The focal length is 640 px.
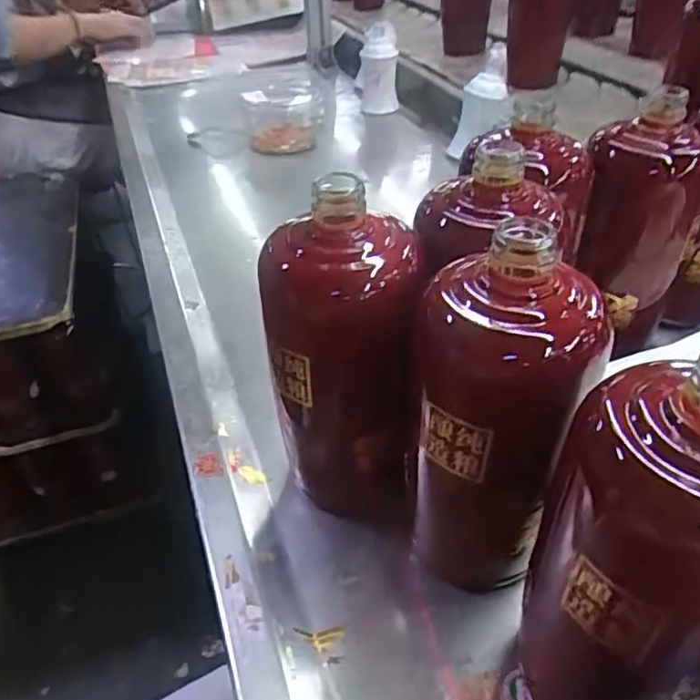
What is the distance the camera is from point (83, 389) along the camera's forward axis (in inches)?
38.93

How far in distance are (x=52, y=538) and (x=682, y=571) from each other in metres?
1.131

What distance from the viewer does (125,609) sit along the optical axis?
106.1 cm

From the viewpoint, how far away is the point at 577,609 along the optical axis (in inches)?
8.80

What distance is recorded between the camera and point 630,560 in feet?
0.678

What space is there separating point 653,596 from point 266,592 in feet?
0.661

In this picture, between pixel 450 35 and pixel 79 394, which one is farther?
pixel 450 35

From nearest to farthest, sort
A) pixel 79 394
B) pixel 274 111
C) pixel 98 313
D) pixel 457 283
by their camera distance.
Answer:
1. pixel 457 283
2. pixel 274 111
3. pixel 79 394
4. pixel 98 313

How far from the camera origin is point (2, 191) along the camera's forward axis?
1187 mm

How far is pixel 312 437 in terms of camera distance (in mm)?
414

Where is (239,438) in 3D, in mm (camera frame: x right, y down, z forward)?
(-75, 60, 430)

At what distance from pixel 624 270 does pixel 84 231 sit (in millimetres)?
1215

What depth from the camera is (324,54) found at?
1.361 meters

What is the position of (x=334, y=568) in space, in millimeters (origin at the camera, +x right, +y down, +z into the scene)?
(-9, 121, 353)

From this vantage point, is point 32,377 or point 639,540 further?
point 32,377

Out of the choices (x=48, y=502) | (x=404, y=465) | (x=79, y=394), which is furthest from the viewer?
(x=48, y=502)

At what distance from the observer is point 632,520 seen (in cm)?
20.8

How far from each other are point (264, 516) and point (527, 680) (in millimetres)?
168

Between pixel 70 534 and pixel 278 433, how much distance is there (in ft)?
2.782

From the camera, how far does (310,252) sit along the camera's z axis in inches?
11.78

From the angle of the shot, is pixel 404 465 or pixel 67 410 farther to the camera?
pixel 67 410

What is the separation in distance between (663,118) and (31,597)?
44.50 inches

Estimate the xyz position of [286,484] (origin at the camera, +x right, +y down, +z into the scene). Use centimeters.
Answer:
(-4.0, 8.5, 40.2)
